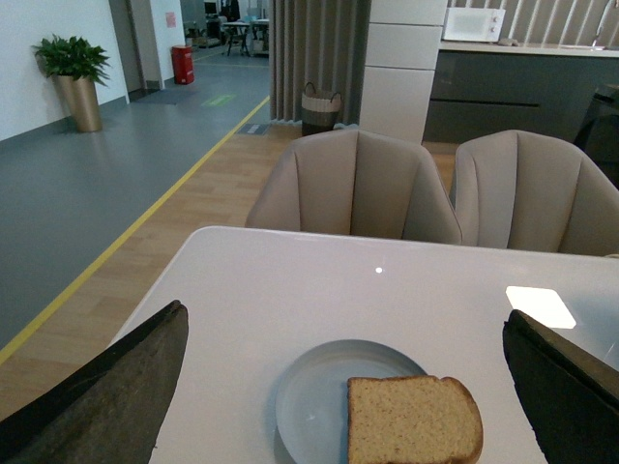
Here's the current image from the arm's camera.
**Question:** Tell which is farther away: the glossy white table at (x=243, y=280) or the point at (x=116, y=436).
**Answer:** The glossy white table at (x=243, y=280)

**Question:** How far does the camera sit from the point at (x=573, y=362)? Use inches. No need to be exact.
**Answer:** Roughly 3 in

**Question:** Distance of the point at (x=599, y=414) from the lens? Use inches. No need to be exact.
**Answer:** Roughly 3 in

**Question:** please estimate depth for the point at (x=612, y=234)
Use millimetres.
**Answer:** Roughly 888 mm

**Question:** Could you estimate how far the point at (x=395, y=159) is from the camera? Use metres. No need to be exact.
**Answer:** Roughly 0.85 m

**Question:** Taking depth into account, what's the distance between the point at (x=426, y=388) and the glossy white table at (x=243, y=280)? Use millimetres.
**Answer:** Roughly 371 mm

